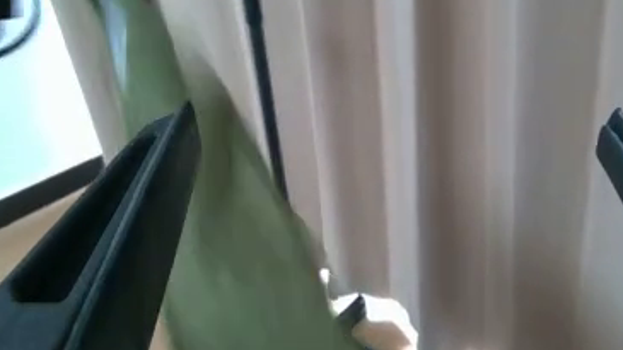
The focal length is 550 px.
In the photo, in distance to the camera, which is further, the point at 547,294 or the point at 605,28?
the point at 547,294

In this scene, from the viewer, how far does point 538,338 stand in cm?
98.4

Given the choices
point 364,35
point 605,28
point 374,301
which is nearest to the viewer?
point 605,28

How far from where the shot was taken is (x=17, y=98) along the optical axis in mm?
1774

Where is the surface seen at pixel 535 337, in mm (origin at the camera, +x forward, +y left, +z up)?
(988, -409, -297)

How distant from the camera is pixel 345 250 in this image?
126.3 cm

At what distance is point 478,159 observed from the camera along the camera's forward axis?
86.7 cm

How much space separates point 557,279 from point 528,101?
313 millimetres

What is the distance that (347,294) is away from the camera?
1301mm

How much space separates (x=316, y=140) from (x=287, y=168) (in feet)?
0.301

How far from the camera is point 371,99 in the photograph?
953 millimetres

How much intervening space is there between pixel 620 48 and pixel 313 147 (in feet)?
2.106

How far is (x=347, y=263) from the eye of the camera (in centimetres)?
127.6

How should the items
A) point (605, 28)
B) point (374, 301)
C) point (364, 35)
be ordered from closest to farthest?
point (605, 28) < point (364, 35) < point (374, 301)

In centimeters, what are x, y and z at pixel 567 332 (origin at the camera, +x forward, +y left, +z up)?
(93.1, -44.4, -27.3)

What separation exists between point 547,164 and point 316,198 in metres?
0.549

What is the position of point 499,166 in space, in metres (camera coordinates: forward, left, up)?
(0.859, -0.300, 0.013)

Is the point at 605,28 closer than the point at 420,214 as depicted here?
Yes

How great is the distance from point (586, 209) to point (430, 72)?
31.1 cm

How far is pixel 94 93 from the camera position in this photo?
1600 mm

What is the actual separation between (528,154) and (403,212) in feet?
0.942

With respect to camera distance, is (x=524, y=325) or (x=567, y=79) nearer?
(x=567, y=79)

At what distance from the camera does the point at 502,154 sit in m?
0.846
